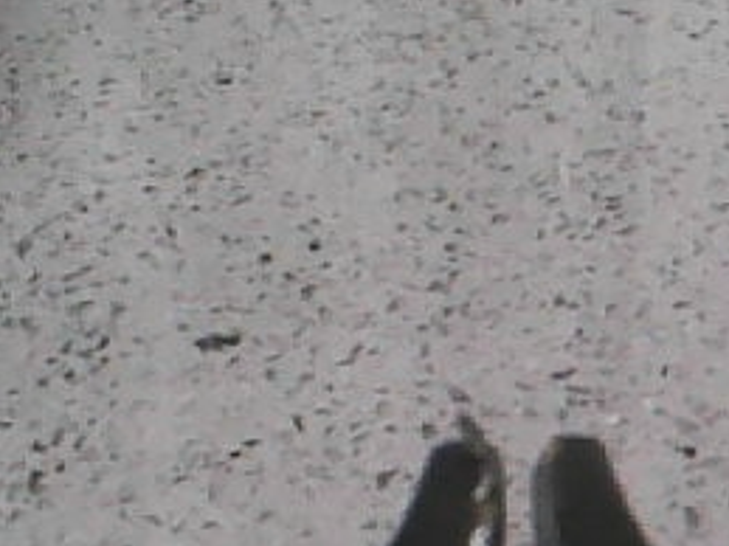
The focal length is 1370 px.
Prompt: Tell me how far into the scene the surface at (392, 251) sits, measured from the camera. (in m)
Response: 0.208

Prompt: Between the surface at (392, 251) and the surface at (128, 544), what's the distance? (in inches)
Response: 2.4

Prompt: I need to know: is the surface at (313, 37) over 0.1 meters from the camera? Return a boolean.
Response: true

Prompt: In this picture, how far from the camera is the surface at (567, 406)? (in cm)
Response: 18.2

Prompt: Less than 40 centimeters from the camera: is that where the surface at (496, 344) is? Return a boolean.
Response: true

